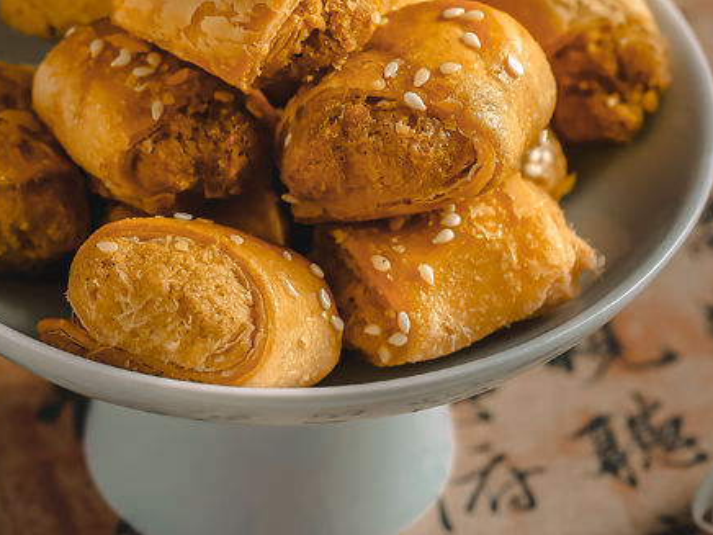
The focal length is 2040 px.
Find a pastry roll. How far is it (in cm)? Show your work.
Location: (197, 306)
Endpoints: (69, 287), (340, 329)
Size in the image = sqrt((340 - 69)**2 + (329 - 287)**2) = 274 px
Physical size ~ 4.2 cm
Depth = focal length * physical size / size in the image = 2040 * 4.2 / 274 = 31.3 cm
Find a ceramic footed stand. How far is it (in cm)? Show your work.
Location: (269, 481)
Endpoints: (92, 478), (442, 485)
Size in the image = sqrt((442 - 92)**2 + (485 - 478)**2) = 350 px
Physical size ~ 6.3 cm
Depth = focal length * physical size / size in the image = 2040 * 6.3 / 350 = 36.7 cm
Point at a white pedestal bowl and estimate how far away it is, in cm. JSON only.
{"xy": [228, 432], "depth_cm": 35.3}
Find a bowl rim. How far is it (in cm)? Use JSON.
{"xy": [241, 398], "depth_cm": 30.2}
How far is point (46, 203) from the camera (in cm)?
33.2
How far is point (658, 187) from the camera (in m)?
0.339
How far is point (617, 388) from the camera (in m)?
0.403
